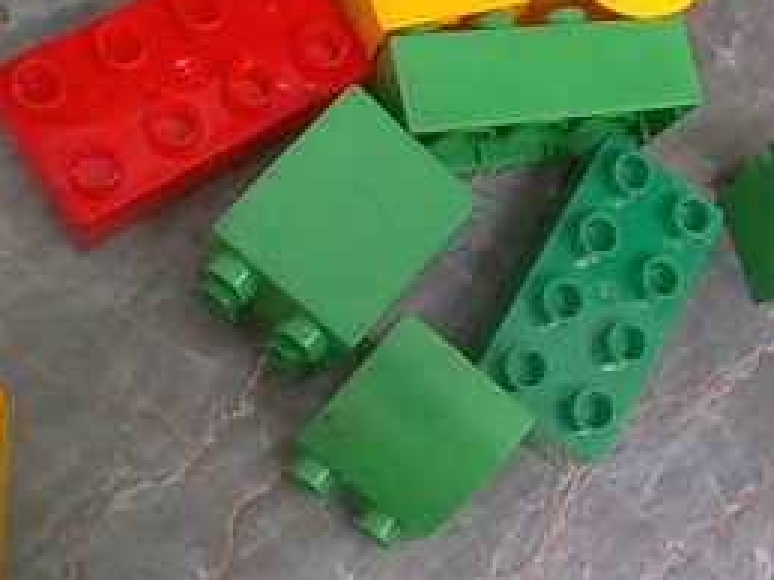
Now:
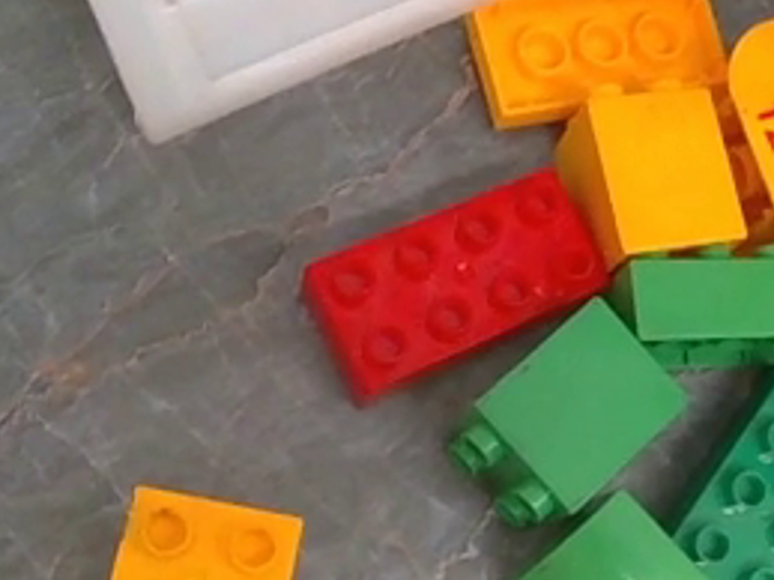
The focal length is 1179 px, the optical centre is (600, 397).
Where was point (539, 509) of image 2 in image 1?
[312, 348]
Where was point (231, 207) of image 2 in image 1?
out of view
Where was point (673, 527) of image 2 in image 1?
[479, 353]
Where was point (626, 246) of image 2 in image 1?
[383, 21]
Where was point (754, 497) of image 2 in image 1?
[570, 308]
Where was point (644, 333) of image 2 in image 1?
[416, 124]
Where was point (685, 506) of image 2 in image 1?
[492, 328]
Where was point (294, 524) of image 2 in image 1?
out of view
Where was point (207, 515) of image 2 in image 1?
out of view
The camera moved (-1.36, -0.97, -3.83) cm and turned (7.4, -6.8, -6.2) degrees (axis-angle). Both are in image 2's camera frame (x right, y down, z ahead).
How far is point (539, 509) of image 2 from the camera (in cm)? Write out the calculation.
In image 1: (312, 348)
Lens distortion: small
With the camera's turn undone = (312, 348) rotated by (-7.4, 6.8, 6.2) degrees = (455, 477)
Parallax in x = 455 - 539 = -84 px
Pixels from centre = 455 - 600 = -145 px
Depth = (focal length · move right - pixels from centre · move ahead) / parallax = (1179 · (-1.36) - (-145) · (-3.83)) / (-84) = (-1603.44 - 555.35) / (-84) = -2158.79 / (-84) = 25.7 cm
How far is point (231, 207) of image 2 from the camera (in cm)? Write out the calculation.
In image 1: out of view, so can't triangulate
Estimated depth ≈ 27.2 cm
